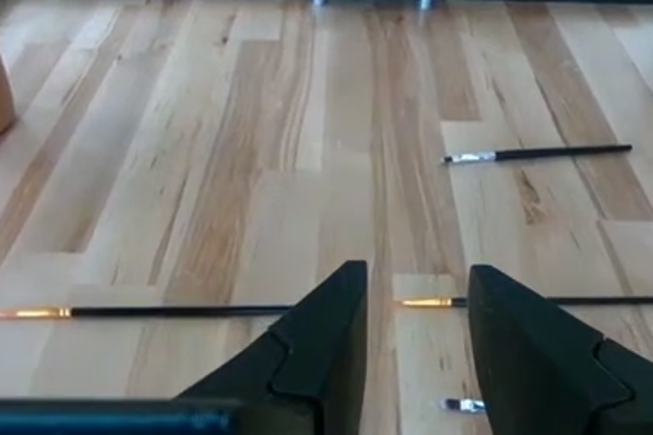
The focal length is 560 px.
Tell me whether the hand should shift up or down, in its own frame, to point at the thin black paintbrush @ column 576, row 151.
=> down
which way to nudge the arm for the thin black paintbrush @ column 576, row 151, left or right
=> right
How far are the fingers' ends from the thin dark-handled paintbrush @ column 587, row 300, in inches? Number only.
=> 9.2
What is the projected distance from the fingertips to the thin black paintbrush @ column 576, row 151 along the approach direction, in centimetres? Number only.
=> 29.5
